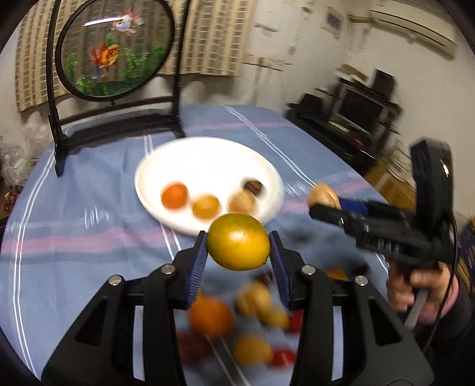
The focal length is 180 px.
the yellow-green citrus fruit at pixel <238, 241> how wide
[cm] Return JSON.

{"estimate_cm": 4}

How do the loose fruits at pixel <212, 316> and the yellow-green citrus fruit at pixel <238, 241> compare, which is closer to the camera? Return JSON.

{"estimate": "yellow-green citrus fruit"}

which is deeper the white plate at pixel <208, 166> or the tan fruit at pixel <323, 196>
Return JSON.

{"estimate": "white plate"}

